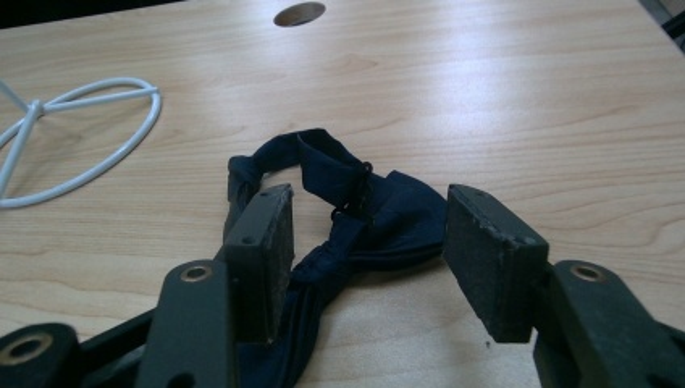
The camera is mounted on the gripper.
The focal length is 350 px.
> In this picture, how far from the camera is point (472,152)? (in centimeters) Answer in JSON.
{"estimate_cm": 17.5}
> Give me the depth of point (238,151). (in centimeters) Answer in JSON.
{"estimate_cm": 21.1}
> Point (218,46) or point (343,186), farther from camera? Answer in JSON.
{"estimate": "point (218,46)"}
